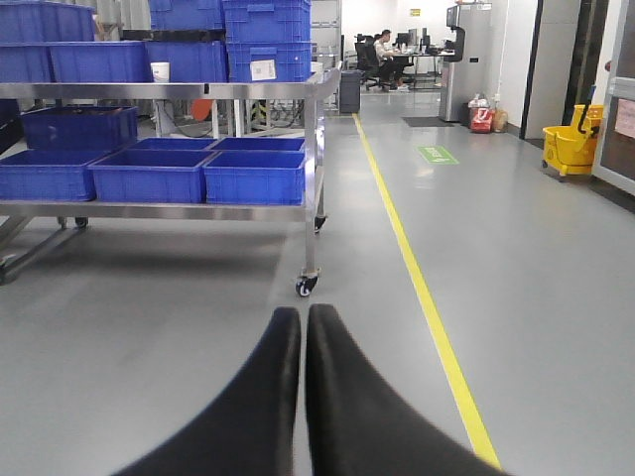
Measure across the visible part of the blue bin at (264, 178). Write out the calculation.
True span ≈ 40.3 cm
Edges: (205, 178), (304, 178)
Span in the image = 304 - 205 = 99 px
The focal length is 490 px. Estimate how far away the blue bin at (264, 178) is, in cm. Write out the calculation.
Distance from the camera = focal length × true span / span in the image = 490 × 40.3 / 99 = 199.5 cm
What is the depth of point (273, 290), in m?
2.108
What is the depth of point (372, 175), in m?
3.828
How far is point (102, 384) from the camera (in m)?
1.548
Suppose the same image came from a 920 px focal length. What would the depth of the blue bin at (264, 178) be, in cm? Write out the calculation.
Distance from the camera = focal length × true span / span in the image = 920 × 40.3 / 99 = 374.5 cm
